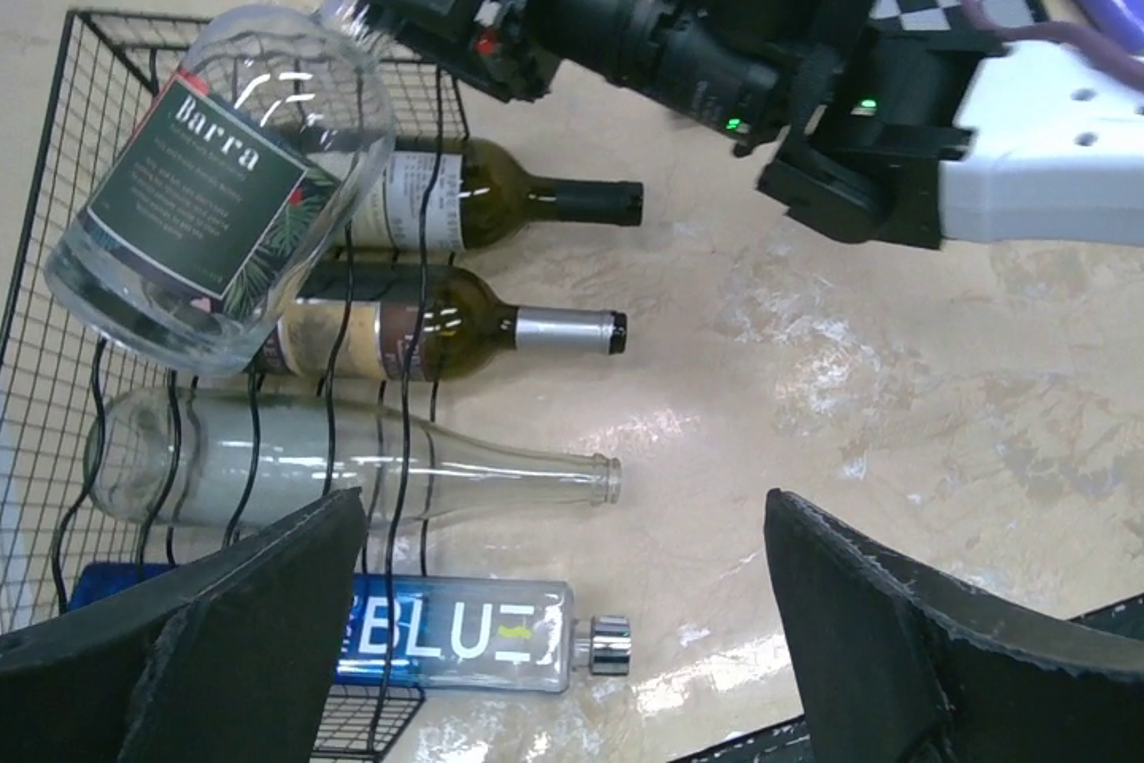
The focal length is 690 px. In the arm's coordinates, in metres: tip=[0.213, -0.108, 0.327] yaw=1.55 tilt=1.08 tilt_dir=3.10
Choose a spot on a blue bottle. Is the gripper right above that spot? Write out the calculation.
Blue bottle: pixel (488, 635)
Going straight down, the gripper lands at: (562, 533)
Gap right in the image ≈ -0.039 m
Gap up in the image ≈ -0.056 m
Image right, in the arm's axes = (cos(yaw), sin(yaw)) = (cos(1.55), sin(1.55)) = (0.021, 1.000)
Image up, in the arm's axes = (-sin(yaw), cos(yaw)) = (-1.000, 0.021)
Move = gap right · image right + gap up · image up = -0.039 · (0.021, 1.000) + (-0.056) · (-1.000, 0.021) = (0.055, -0.040) m
Target = tip + move = (0.213, -0.108) + (0.055, -0.040) = (0.268, -0.148) m
Length of the move = √(0.055² + (-0.040)²) = 0.068 m
Lined up (within 0.02 m)? 0.068 ≥ 0.02, so no
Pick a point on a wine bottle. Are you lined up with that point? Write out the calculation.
Wine bottle: pixel (488, 197)
Going straight down, the gripper lands at: (562, 533)
Gap right in the image ≈ -0.050 m
Gap up in the image ≈ 0.205 m
Image right, in the arm's axes = (cos(yaw), sin(yaw)) = (cos(1.55), sin(1.55)) = (0.021, 1.000)
Image up, in the arm's axes = (-sin(yaw), cos(yaw)) = (-1.000, 0.021)
Move = gap right · image right + gap up · image up = -0.050 · (0.021, 1.000) + 0.205 · (-1.000, 0.021) = (-0.206, -0.046) m
Target = tip + move = (0.213, -0.108) + (-0.206, -0.046) = (0.007, -0.154) m
Length of the move = √((-0.206)² + (-0.046)²) = 0.211 m
Lined up (within 0.02 m)? 0.211 ≥ 0.02, so no
